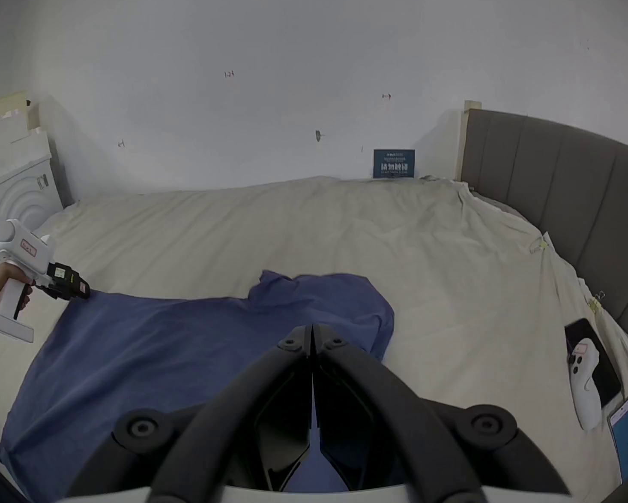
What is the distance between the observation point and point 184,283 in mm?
432

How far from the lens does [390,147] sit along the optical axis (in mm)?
886

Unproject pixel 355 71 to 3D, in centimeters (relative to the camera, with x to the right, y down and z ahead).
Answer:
(15.7, -66.2, 72.7)

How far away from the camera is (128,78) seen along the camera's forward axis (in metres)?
0.71

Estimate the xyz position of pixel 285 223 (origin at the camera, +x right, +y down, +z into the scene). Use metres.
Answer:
(-0.072, -0.072, 0.620)

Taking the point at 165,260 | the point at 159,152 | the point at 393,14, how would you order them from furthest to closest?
the point at 159,152, the point at 393,14, the point at 165,260

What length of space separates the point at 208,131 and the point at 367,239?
80.5 centimetres

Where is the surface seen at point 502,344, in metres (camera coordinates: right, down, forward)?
(0.263, 0.142, 0.264)

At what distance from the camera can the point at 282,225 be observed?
611mm

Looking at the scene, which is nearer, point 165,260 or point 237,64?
point 165,260

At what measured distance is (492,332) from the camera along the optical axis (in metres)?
0.28

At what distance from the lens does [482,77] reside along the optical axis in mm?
673

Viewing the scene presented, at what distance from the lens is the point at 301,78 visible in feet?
2.47

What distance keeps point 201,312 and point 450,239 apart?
1.695 feet

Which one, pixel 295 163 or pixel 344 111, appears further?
pixel 295 163

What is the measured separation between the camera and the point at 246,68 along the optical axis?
0.73 m

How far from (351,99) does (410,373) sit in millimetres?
894

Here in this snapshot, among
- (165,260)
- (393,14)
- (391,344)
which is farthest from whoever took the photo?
(393,14)

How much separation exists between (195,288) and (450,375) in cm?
43.0

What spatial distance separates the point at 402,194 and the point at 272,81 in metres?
0.64

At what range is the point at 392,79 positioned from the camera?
735 mm

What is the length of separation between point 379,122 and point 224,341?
0.90 meters

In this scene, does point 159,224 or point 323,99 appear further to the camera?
point 323,99
